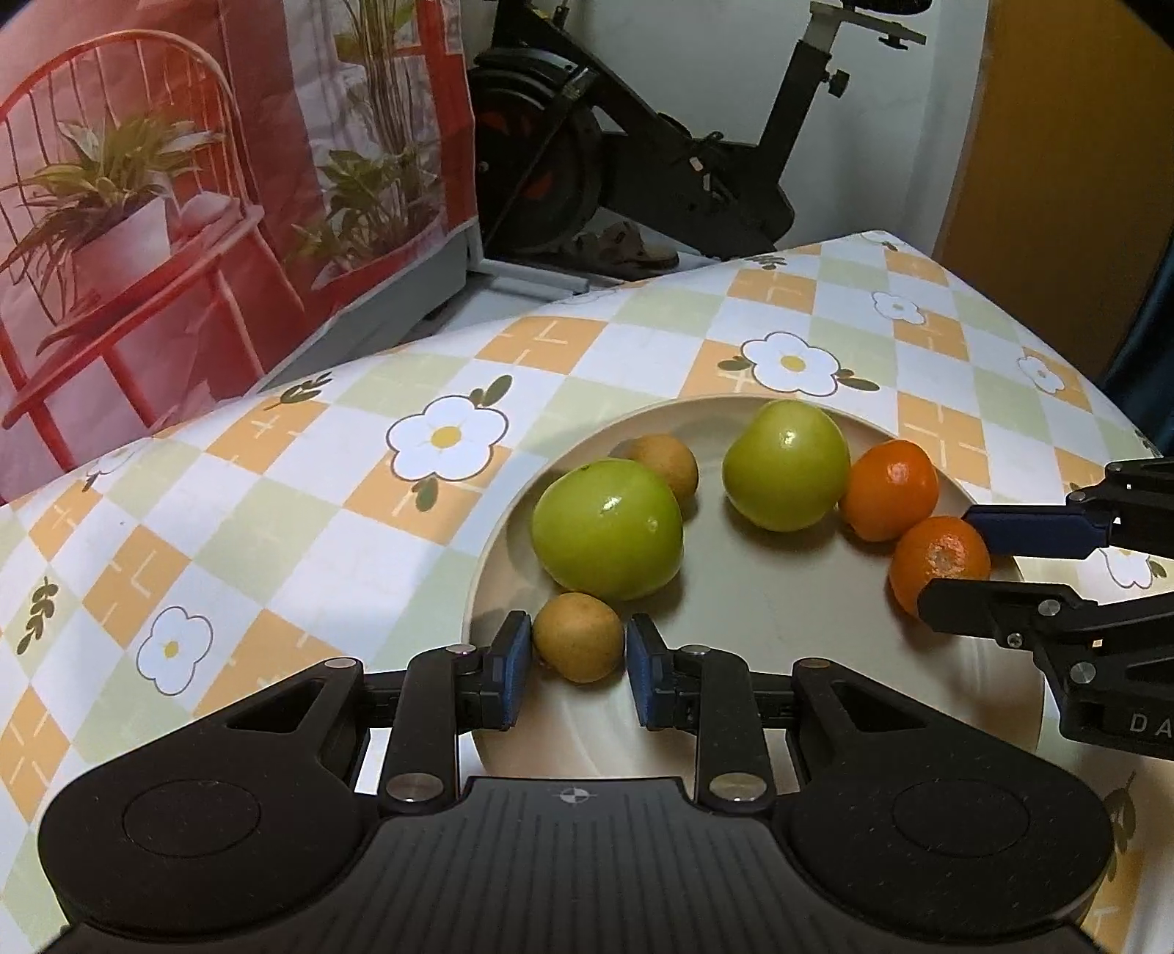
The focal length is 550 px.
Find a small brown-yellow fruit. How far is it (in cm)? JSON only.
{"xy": [577, 630], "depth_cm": 15.1}
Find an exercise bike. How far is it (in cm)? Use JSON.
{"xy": [548, 166], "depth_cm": 101.5}
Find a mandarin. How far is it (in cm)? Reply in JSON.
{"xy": [943, 544], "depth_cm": 15.7}
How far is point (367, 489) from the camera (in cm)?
22.9
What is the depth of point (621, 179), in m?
1.01
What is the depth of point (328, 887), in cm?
4.1
